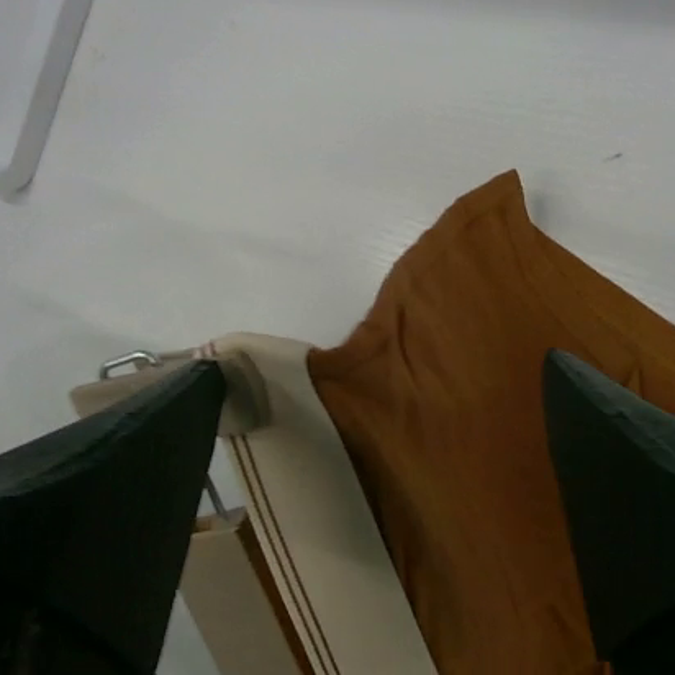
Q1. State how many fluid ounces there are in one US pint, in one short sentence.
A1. There are 16 US fluid ounces in one US pint.

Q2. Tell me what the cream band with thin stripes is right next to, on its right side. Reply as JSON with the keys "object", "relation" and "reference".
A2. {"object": "striped cream band", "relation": "next to", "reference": "brown cloth"}

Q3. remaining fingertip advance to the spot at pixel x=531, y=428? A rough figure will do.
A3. Approx. 5 cm

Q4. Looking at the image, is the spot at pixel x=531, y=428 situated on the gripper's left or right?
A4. Right

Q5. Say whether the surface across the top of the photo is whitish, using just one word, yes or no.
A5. Yes

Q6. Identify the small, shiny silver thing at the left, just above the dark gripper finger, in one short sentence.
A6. It is a small bent metal loop.

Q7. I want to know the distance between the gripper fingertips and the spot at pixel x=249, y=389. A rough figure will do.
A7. Approx. 3 cm

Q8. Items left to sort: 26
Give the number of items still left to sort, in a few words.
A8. 26 items

